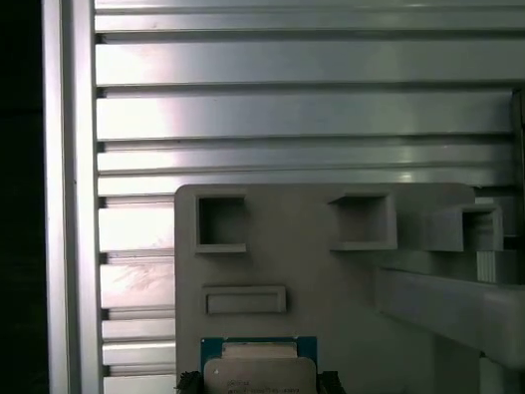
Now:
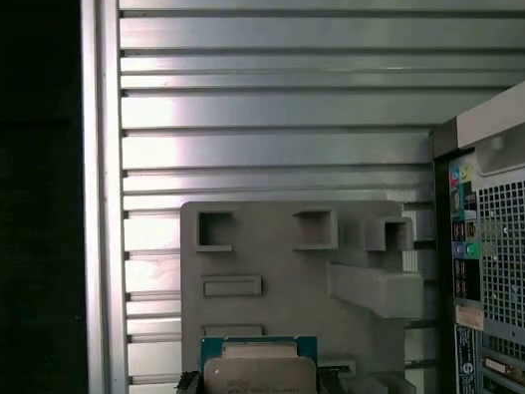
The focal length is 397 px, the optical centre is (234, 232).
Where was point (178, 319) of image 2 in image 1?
[172, 345]
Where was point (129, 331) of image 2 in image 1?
[105, 361]
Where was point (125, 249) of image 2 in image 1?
[100, 249]
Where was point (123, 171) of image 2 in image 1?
[97, 143]
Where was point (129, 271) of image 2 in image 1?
[105, 279]
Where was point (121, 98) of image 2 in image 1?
[95, 45]
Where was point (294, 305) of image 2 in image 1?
[330, 326]
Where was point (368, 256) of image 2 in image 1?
[431, 260]
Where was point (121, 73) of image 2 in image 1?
[95, 11]
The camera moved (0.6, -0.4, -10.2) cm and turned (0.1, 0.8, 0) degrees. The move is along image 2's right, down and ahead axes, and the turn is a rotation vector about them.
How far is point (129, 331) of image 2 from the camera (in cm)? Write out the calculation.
Match in image 1: (105, 361)
Lens distortion: small
Corrected for the turn = (105, 361) rotated by (-0.1, -0.8, 0) degrees = (99, 362)
Disparity in y = 362 - 331 = 31 px
Pixels from centre = 362 - 232 = 130 px
Depth = (focal length * move down - pixels from centre * move ahead) / disparity = (397 * (-0.4) - 130 * (-10.2)) / 31 = (-158.8 - (-1326)) / 31 = 1167.2 / 31 = 37.7 cm
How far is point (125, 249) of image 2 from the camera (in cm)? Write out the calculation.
Match in image 1: (100, 249)
Lens distortion: small
Corrected for the turn = (100, 249) rotated by (-0.1, -0.8, 0) degrees = (94, 250)
Disparity in x = 94 - 125 = -31 px
Pixels from centre = 94 - 234 = -140 px
Depth = (focal length * move right - pixels from centre * move ahead) / disparity = (397 * 0.6 - (-140) * (-10.2)) / (-31) = (238.2 - 1428) / (-31) = -1189.8 / (-31) = 38.4 cm
